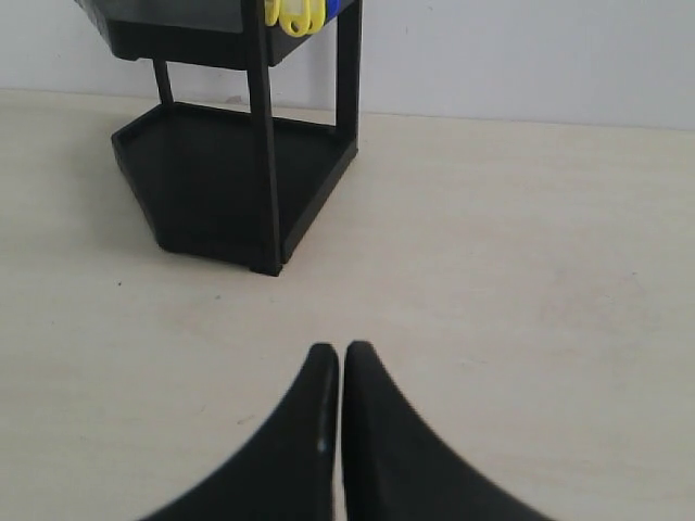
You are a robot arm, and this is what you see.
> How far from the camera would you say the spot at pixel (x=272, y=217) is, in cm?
38.6 cm.
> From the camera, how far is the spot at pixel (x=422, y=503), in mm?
62 mm.
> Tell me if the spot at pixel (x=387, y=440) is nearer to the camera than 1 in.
No.
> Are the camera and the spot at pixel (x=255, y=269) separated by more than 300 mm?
Yes.
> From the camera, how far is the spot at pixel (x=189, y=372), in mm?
338 mm.
